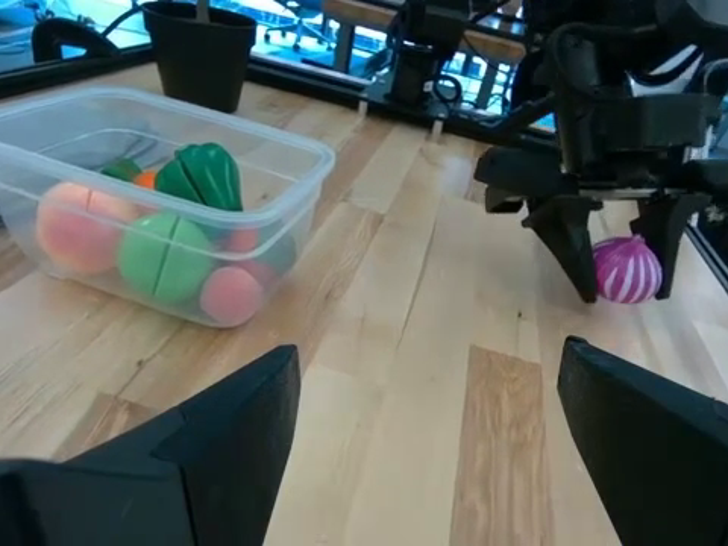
Q: Work out how far pixel (410, 493) is from the camera's viewpoint. (in m)
A: Approx. 0.219 m.
Q: How far back from the lens is pixel (671, 205)? (in m)
A: Approx. 0.351 m.
Q: For pixel (337, 144) and pixel (498, 524), how much farther from the camera is the first? (in m)
A: Approx. 0.354 m.
Q: What's the distance to pixel (440, 499) from the camera position? (in m)
A: Approx. 0.219 m.
Q: Is pixel (191, 331) nearer to the camera than pixel (373, 137), or the other way round?
A: Pixel (191, 331).
Q: What is the direct line distance between pixel (440, 499) and pixel (410, 493)? (in m)
A: Approx. 0.014 m.
Q: What is the direct line distance between pixel (337, 144) and pixel (671, 205)? (in m)
A: Approx. 0.349 m.
